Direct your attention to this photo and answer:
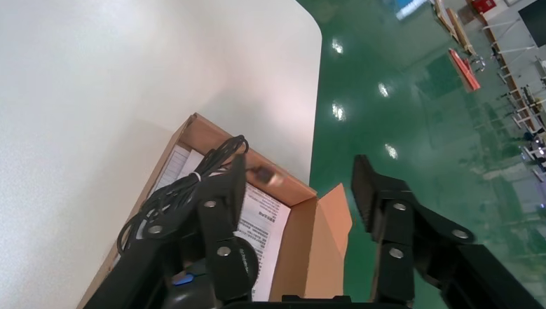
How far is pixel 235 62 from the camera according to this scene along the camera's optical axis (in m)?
0.442

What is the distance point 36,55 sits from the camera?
29.8 cm

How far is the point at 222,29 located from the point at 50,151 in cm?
28.5

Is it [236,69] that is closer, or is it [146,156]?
[146,156]

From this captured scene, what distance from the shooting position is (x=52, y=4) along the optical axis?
0.325 m

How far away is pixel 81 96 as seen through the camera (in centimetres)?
30.6

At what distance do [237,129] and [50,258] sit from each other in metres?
0.233

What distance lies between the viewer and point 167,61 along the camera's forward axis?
0.379 m

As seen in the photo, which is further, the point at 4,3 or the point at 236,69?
the point at 236,69

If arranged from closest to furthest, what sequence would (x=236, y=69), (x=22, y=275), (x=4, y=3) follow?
(x=22, y=275)
(x=4, y=3)
(x=236, y=69)

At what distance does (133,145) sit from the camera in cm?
31.7

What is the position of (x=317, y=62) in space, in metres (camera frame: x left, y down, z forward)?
(-0.083, -0.171, 0.563)

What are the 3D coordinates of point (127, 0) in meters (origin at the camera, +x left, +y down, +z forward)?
(0.178, -0.189, 0.380)

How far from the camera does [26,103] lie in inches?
10.95

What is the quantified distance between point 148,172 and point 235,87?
6.83 inches

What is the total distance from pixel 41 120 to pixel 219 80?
0.204 m

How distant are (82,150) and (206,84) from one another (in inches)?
6.61

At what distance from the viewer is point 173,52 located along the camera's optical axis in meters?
0.389

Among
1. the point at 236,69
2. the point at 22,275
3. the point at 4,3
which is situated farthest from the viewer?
the point at 236,69

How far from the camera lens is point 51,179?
0.874 feet

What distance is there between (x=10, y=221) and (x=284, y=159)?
0.289m

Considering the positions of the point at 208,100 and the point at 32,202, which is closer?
the point at 32,202

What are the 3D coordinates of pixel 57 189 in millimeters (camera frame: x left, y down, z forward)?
(185, 30, 266)
